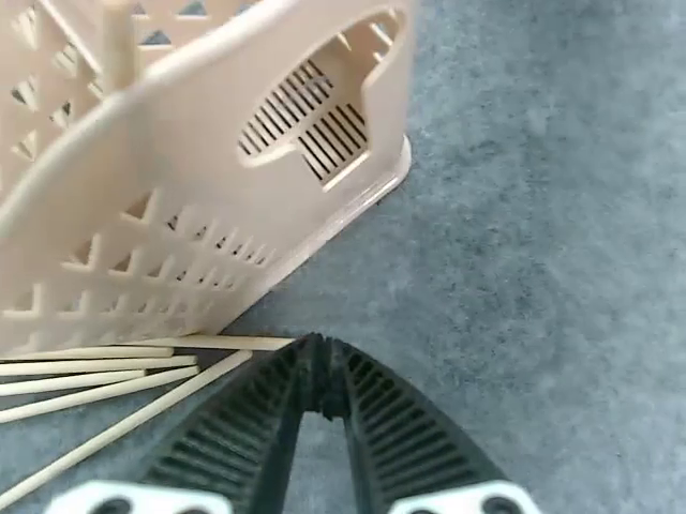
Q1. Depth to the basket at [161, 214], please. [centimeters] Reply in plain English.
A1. The camera is separated from the basket at [161, 214] by 11.8 centimetres.

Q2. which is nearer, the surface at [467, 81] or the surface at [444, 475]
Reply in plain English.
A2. Between the surface at [467, 81] and the surface at [444, 475], the one closer to the camera is the surface at [444, 475].

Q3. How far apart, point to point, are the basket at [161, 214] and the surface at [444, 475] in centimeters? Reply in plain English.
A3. The estimated distance from the surface at [444, 475] to the basket at [161, 214] is 8.6 centimetres.

